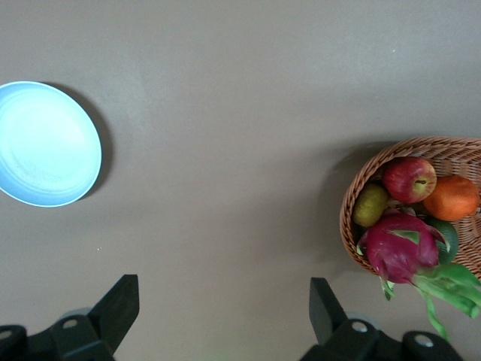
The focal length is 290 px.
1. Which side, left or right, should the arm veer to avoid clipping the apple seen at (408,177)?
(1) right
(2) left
2
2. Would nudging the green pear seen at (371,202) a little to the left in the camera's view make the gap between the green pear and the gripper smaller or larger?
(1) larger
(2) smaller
2
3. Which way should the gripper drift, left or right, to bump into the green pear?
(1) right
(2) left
1
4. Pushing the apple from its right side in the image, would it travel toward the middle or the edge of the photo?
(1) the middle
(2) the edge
1
